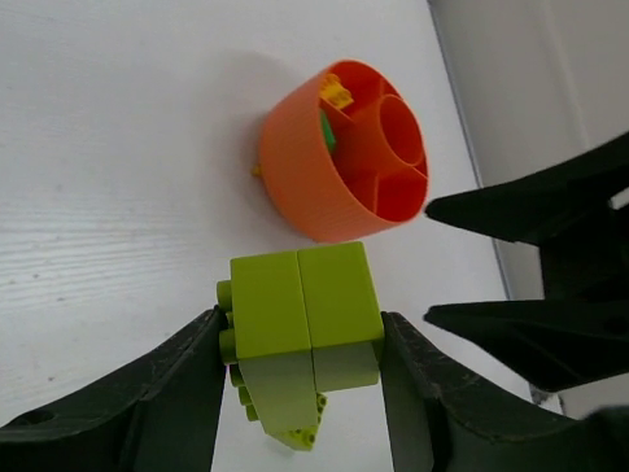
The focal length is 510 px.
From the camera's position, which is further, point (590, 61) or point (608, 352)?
point (590, 61)

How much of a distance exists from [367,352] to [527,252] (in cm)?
74.9

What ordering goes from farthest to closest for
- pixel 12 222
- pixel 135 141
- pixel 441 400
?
pixel 135 141, pixel 12 222, pixel 441 400

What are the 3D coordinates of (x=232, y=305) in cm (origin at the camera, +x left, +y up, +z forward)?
(2.2, -1.9, 13.5)

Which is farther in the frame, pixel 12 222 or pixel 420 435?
pixel 12 222

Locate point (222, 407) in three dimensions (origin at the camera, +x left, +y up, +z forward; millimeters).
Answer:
(69, -129, 373)

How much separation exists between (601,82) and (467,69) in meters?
0.216

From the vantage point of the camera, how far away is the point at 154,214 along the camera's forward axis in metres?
0.378

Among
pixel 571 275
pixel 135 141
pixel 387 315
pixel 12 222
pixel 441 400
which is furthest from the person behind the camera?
pixel 135 141

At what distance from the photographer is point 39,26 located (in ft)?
1.164

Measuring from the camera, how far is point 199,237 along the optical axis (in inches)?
15.71

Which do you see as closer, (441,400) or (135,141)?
(441,400)

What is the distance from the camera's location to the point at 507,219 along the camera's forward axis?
0.266m

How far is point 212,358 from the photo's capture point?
0.409 feet

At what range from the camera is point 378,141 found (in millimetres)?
405

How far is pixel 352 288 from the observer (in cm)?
13.6

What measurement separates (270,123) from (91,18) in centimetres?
15.3

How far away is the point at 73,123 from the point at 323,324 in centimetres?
29.6

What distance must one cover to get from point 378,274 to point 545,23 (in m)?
0.519

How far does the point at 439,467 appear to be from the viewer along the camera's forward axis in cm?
6.9

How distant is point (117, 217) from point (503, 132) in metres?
0.671

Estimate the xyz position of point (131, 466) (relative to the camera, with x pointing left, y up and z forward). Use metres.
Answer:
(0.027, -0.034, 0.072)

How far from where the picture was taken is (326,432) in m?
0.438
